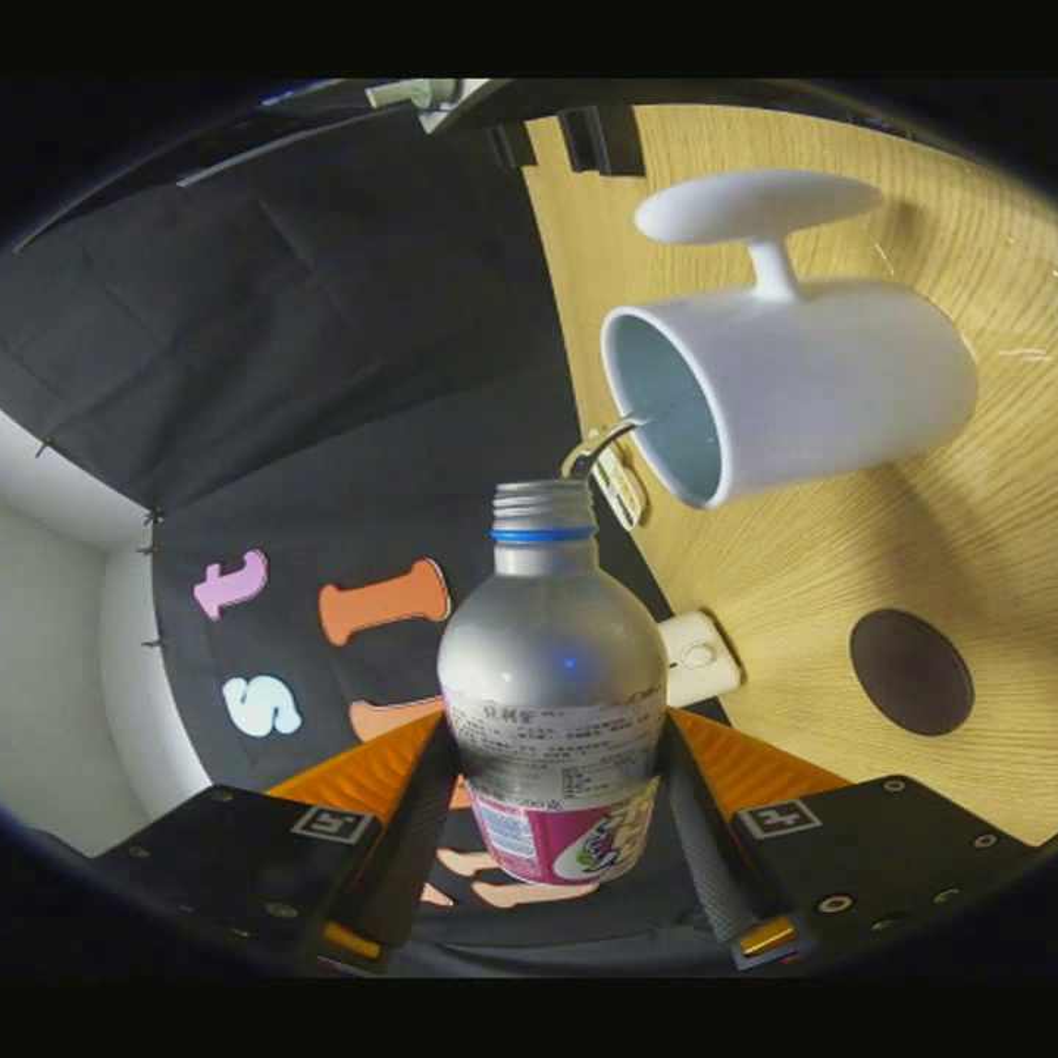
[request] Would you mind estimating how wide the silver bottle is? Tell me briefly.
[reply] Maybe 55 mm.
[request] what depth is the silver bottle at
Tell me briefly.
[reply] Looks like 104 mm.
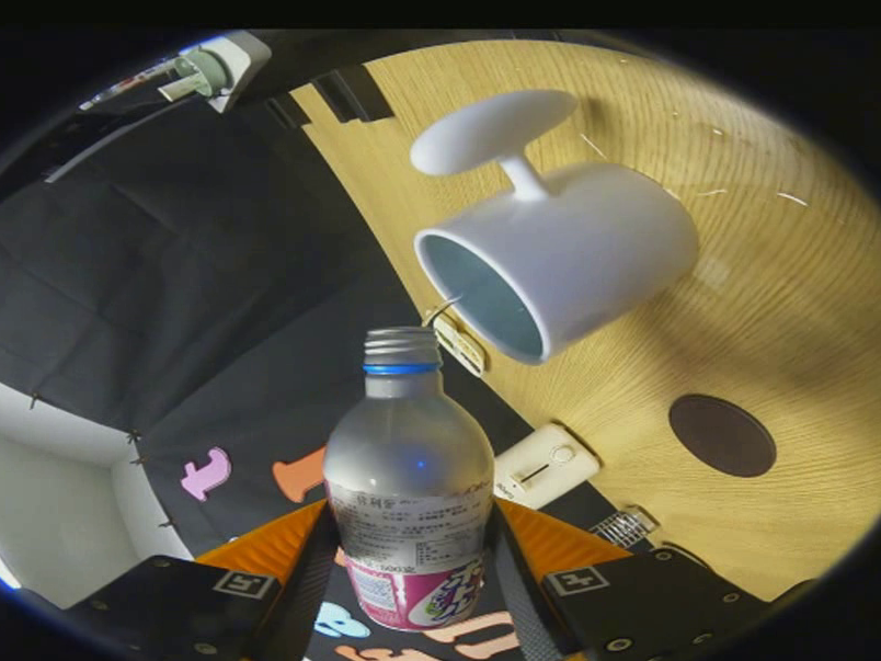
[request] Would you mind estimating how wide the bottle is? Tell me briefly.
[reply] Maybe 56 mm.
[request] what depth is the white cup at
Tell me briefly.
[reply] Looks like 88 mm.
